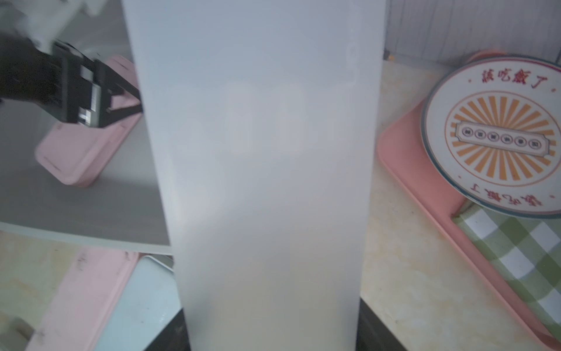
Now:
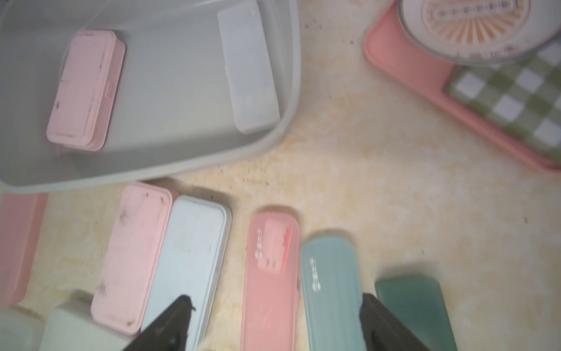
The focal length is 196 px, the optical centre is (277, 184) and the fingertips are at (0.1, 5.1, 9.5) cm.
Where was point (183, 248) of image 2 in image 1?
[136, 318]
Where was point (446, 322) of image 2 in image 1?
out of view
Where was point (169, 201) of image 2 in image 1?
[134, 257]
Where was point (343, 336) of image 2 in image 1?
out of view
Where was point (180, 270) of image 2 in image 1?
[126, 339]
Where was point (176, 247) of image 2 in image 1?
[128, 314]
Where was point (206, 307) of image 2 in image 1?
out of view
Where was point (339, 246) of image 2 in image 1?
out of view
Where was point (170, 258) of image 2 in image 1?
[119, 322]
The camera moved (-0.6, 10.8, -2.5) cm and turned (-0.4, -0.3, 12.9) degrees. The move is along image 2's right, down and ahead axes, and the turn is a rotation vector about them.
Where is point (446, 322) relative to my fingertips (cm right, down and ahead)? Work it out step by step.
In image 1: out of view, so can't triangulate
Depth ≈ 22.6 cm
Right of the camera ≈ 19.6 cm
Down from the camera ≈ 14.8 cm
From the fingertips = (right, down, depth) − fingertips = (19.6, 14.8, 22.6) − (0.1, 5.1, 9.5) = (19.5, 9.7, 13.1) cm
Between the fingers? no
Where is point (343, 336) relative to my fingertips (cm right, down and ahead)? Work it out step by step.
In image 1: out of view, so can't triangulate
Depth ≈ 24.7 cm
Right of the camera ≈ 8.4 cm
Down from the camera ≈ 17.8 cm
From the fingertips = (right, down, depth) − fingertips = (8.4, 17.8, 24.7) − (0.1, 5.1, 9.5) = (8.3, 12.7, 15.2) cm
Between the fingers? no
